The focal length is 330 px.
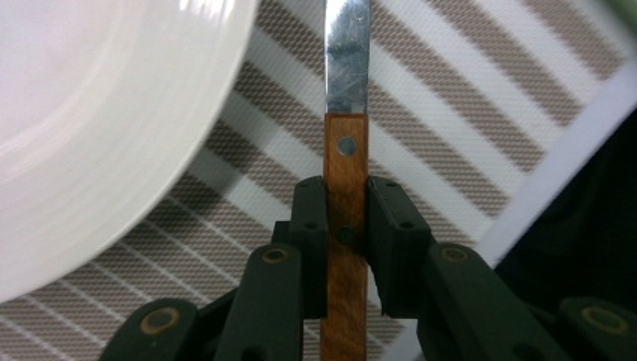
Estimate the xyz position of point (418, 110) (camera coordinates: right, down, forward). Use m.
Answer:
(0.038, -0.027, 0.124)

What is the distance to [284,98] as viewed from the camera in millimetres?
119

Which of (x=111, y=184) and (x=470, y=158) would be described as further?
(x=470, y=158)

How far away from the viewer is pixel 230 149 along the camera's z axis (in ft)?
0.397

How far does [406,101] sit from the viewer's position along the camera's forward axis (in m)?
0.123

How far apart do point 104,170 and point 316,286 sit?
73mm

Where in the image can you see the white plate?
(90, 128)

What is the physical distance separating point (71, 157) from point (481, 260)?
0.118 m

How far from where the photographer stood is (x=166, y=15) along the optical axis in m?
0.100

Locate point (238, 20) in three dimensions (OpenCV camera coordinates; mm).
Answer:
(-23, -45, 91)

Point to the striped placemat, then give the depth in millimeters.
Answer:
(466,113), 125 millimeters

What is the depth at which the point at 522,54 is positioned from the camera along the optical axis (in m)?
0.123

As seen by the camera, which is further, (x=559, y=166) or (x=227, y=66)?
(x=559, y=166)

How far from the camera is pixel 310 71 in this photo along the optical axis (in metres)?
0.119

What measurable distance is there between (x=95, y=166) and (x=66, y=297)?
6.5 centimetres

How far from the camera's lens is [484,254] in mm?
136

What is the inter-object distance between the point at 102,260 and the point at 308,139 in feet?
0.303

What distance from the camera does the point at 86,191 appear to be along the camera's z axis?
0.097m
